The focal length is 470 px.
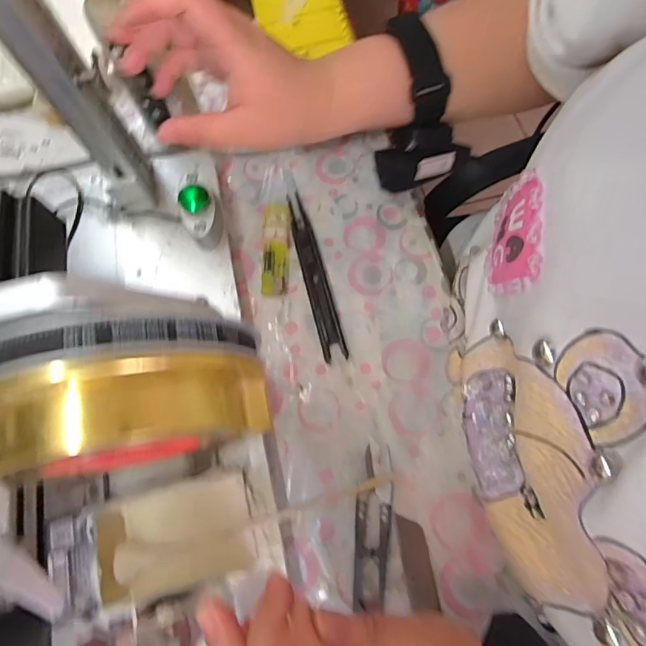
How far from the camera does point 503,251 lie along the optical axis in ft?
0.86

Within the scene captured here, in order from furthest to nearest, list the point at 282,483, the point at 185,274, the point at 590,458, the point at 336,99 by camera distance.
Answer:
the point at 185,274, the point at 282,483, the point at 336,99, the point at 590,458

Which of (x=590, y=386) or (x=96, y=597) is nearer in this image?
(x=590, y=386)

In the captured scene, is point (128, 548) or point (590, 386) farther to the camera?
point (128, 548)

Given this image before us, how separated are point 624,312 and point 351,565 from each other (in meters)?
0.22

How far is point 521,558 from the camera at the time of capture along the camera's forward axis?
26.2cm

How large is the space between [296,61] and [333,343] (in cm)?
19.3

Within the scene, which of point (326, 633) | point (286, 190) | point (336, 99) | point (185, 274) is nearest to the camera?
point (326, 633)

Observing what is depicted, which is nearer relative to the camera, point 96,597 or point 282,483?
point 96,597

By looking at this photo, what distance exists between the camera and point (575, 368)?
0.719 feet

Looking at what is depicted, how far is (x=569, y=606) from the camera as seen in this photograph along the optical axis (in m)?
0.24

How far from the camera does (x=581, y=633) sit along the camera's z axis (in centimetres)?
23.1

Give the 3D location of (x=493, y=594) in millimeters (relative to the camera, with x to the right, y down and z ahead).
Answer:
(104, 164, 305)

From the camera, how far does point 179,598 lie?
0.26m

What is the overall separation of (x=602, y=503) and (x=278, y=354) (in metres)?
0.22

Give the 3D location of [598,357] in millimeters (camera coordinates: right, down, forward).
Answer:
(121, 14, 211)

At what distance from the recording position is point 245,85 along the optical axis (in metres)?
0.25

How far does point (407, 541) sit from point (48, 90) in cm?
34.6

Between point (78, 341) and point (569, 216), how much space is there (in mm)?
209

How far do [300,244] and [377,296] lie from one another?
0.08 metres

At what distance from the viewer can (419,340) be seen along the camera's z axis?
1.148ft

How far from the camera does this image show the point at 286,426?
0.34m

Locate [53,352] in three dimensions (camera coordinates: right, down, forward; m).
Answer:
(-0.083, 0.009, 0.143)
